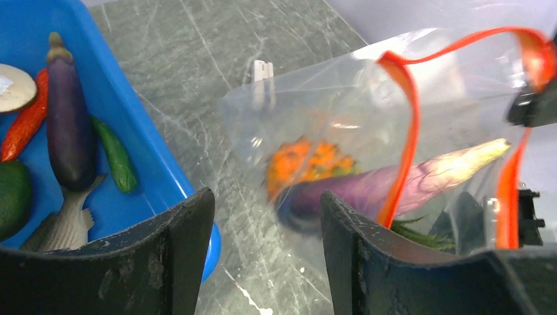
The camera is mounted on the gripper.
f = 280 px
Would a 110 mm advance of the TCP along its approach vector fall short of the purple eggplant at (70, 136)? Return a boolean.
Answer:
true
So is the avocado left of the fingers, or right of them?
Answer:
left
Operator check: the purple eggplant at (70, 136) left or right of TCP?
Answer:
left
how much further forward from the gripper tips to the avocado
(Unit: mm) Roughly is fine. Just the number.
Answer:
85
